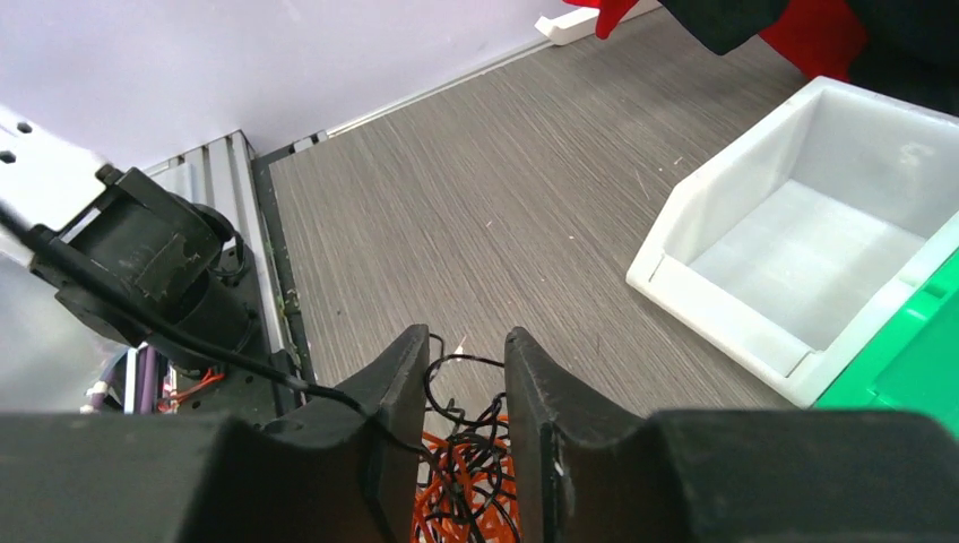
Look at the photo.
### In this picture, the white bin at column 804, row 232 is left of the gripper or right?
right

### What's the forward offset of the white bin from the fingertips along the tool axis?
0.158 m

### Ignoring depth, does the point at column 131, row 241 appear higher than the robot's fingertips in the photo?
yes

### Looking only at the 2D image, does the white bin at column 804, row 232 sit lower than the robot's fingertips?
no

